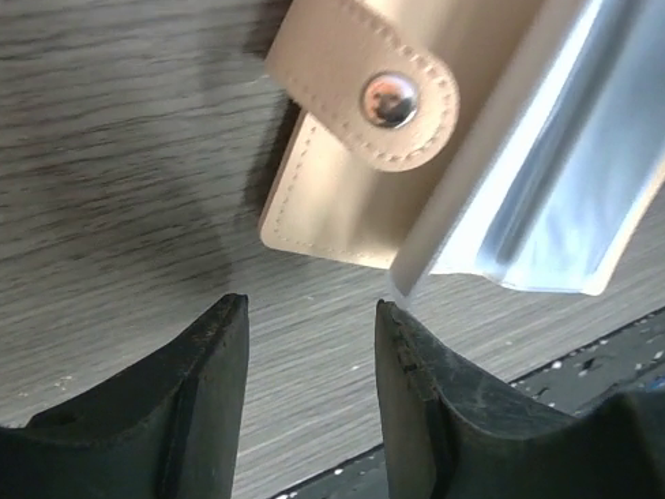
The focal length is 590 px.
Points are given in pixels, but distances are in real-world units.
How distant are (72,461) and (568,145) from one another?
6.34 inches

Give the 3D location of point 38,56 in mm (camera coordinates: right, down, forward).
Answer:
(-53, -35, 104)

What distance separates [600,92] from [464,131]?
0.141 feet

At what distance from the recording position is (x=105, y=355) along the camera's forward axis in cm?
14.3

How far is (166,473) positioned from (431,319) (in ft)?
0.474

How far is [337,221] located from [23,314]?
77mm

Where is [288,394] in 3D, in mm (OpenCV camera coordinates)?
(-14, 45, 185)

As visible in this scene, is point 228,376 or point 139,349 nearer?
point 228,376

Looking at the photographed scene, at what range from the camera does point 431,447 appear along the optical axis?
0.073 meters

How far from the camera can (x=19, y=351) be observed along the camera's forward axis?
13.1 centimetres

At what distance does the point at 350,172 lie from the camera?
147 mm

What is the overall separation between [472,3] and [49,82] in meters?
0.097

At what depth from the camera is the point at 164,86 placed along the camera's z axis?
0.118 m

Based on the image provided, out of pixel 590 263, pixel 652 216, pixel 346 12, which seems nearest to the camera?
pixel 346 12

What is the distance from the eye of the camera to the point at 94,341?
0.140 metres

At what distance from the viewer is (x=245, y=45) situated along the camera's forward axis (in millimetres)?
123

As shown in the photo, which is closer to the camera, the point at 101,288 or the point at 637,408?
the point at 637,408

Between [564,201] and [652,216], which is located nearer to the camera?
[564,201]

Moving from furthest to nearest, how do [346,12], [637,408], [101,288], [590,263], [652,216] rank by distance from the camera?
[652,216]
[590,263]
[101,288]
[346,12]
[637,408]

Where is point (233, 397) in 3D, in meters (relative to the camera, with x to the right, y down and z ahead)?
(-0.021, 0.031, 0.122)

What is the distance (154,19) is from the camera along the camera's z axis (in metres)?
0.111

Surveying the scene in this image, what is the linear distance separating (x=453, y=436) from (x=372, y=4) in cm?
9.8

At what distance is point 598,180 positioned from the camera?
0.614 ft
